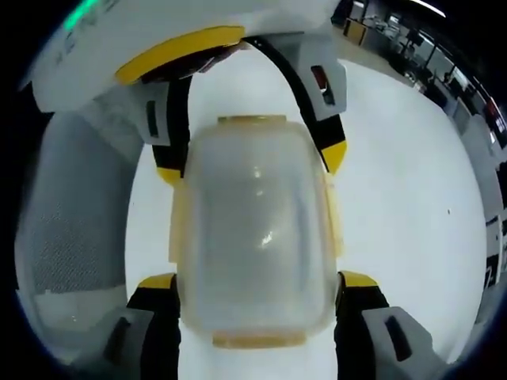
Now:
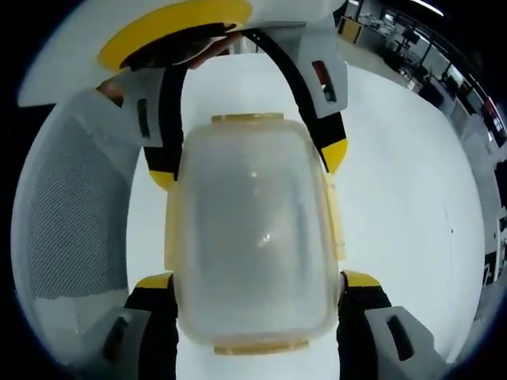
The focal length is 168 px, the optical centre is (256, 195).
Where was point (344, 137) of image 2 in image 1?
on the gripper
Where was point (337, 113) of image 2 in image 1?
on the gripper
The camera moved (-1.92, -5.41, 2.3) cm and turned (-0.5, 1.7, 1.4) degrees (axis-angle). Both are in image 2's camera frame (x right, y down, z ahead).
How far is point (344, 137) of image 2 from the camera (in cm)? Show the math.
Same point in image 1: it moves with the camera, so can't triangulate
Depth ≈ 9.1 cm
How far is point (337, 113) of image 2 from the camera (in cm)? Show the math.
Same point in image 1: it moves with the camera, so can't triangulate
Depth ≈ 7.8 cm
